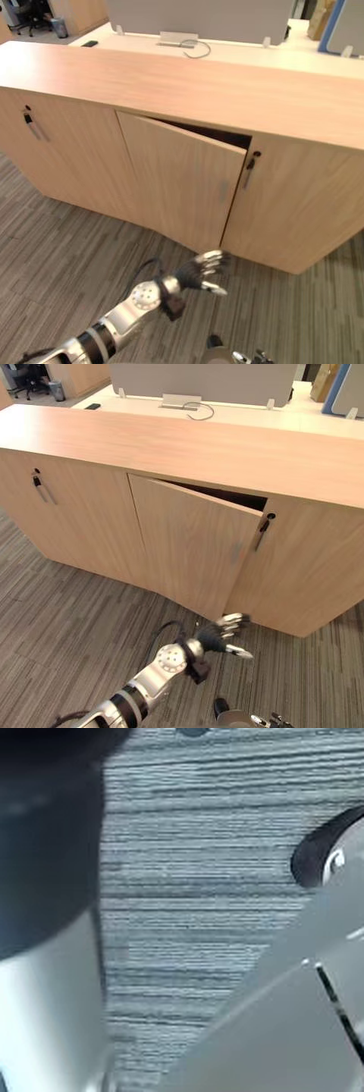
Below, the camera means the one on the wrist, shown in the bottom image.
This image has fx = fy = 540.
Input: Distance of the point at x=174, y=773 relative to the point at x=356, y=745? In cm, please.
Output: 21.3 centimeters
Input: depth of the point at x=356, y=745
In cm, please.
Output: 55.8 centimeters
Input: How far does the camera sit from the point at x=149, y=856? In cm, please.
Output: 66.9 centimeters
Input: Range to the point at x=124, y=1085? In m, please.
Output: 0.737 meters
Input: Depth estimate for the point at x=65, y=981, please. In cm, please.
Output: 6.7 centimeters
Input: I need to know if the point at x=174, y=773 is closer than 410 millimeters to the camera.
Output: no
